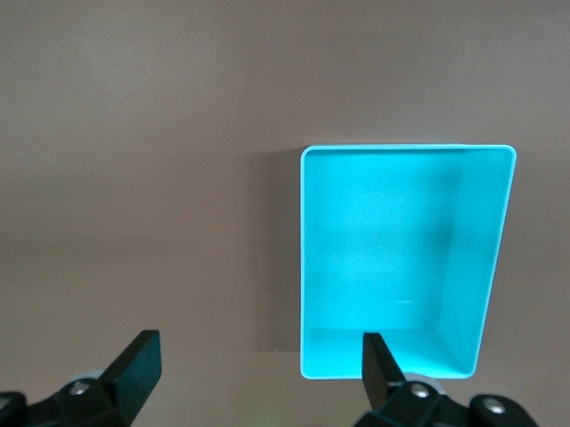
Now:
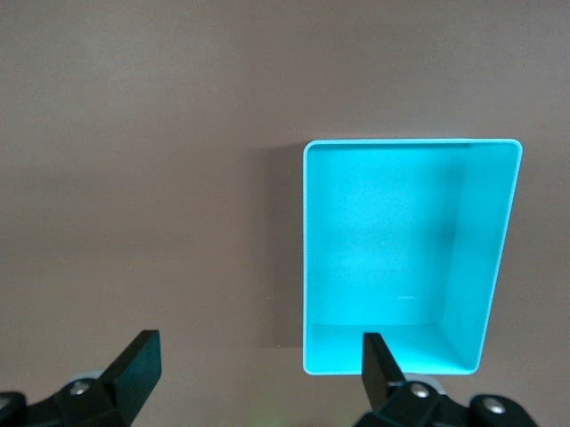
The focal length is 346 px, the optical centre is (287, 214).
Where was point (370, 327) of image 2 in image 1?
[368, 330]
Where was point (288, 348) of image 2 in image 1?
[285, 352]
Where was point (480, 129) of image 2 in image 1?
[475, 135]
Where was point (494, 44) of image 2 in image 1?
[489, 51]
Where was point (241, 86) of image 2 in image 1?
[240, 92]
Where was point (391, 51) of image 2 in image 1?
[387, 57]
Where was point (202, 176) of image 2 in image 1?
[200, 181]
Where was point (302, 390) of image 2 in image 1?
[299, 395]
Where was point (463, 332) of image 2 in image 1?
[460, 336]
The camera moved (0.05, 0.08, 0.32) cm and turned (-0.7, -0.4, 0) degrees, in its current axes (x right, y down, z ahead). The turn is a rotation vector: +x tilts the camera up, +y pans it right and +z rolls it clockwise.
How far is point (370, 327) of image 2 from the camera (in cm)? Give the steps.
Same point in image 1: (368, 330)
Lens distortion: small
Without the rotation = (368, 330) rotated by (0.7, 0.4, 0) degrees = (370, 326)
Parallax in y = 326 - 327 = -1 px, too small to triangulate
Depth by eye ≈ 55.9 cm
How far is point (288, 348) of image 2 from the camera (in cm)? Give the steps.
Same point in image 1: (285, 352)
Lens distortion: small
Without the rotation = (285, 352) rotated by (0.7, 0.4, 0) degrees = (287, 347)
Parallax in x = 287 - 288 = -1 px, too small to triangulate
Depth by eye ≈ 58.1 cm
